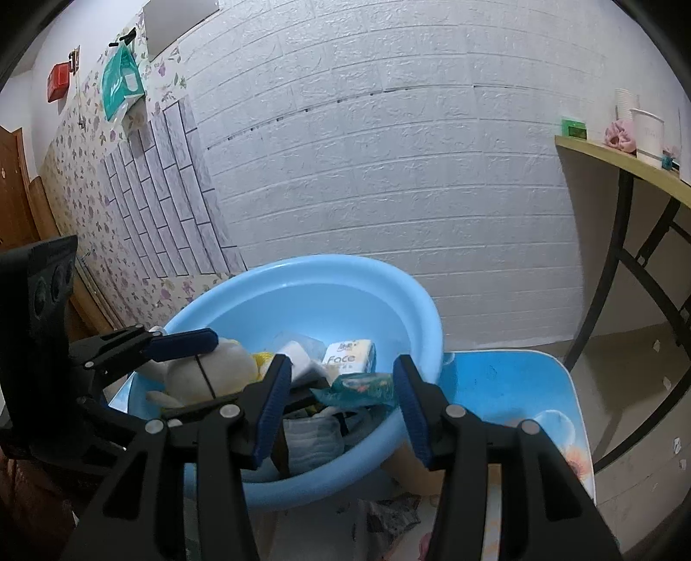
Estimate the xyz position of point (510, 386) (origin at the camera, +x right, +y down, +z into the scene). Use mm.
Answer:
(155, 88, 197)

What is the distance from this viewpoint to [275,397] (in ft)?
0.31

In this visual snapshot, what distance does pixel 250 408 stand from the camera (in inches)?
3.21

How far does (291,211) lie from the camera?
645 millimetres

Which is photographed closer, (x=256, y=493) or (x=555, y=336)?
(x=256, y=493)

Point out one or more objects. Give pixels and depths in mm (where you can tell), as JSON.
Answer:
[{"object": "green snack packet", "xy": [359, 389]}, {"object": "blue basin", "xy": [324, 260], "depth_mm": 276}, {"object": "small blue picture table", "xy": [497, 380], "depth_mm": 208}, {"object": "tissue pack", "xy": [350, 356], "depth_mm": 239}, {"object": "wrapper", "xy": [393, 518]}]

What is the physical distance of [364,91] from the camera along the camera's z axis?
1.442ft

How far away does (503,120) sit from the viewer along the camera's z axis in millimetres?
398

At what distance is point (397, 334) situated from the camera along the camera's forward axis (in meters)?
0.21

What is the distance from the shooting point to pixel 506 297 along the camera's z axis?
0.65 meters

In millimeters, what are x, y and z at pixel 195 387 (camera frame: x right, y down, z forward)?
(-106, 70, 161)

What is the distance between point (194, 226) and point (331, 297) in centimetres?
68.8

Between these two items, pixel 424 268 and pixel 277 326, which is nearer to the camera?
pixel 277 326

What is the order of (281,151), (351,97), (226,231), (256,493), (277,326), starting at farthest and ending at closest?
(226,231) → (281,151) → (351,97) → (277,326) → (256,493)

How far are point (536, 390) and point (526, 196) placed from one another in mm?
499

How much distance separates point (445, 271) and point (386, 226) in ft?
0.64

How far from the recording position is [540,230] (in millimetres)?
512

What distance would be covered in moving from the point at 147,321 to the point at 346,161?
1.36 metres
